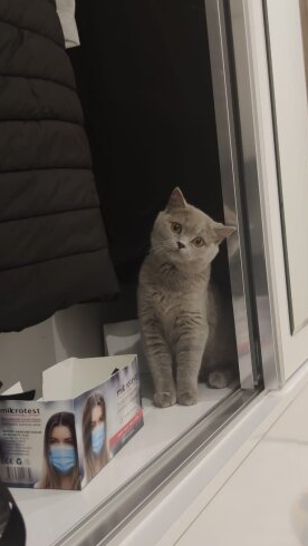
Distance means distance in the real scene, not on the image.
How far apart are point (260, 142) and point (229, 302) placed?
32 centimetres

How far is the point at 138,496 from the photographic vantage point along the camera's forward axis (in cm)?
63

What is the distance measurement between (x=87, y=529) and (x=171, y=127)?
75 centimetres

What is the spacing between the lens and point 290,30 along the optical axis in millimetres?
1156

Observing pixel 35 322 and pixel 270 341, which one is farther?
pixel 270 341

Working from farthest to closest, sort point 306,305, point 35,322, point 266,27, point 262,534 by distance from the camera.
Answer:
point 306,305, point 266,27, point 262,534, point 35,322

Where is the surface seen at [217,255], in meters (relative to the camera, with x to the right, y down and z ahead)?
(0.12, -0.03, 1.04)

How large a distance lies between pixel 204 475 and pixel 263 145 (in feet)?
1.84

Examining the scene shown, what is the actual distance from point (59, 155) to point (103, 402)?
329mm

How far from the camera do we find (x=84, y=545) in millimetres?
535

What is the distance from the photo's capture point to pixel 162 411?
91 cm

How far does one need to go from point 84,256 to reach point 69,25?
365 mm

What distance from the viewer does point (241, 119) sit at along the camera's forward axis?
93cm

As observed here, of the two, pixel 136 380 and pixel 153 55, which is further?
pixel 153 55

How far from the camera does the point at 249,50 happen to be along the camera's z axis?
0.90 m

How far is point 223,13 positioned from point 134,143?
0.94ft

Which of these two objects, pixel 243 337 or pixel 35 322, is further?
pixel 243 337

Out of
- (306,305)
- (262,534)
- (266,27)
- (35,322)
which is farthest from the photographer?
(306,305)

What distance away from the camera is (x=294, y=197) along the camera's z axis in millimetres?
1114

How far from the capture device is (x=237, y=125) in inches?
37.2

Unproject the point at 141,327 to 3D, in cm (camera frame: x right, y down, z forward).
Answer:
(-2, 10, 100)

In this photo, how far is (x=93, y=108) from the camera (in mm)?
1040

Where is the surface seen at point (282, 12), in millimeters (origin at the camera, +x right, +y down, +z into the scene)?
(274, -554, 1113)
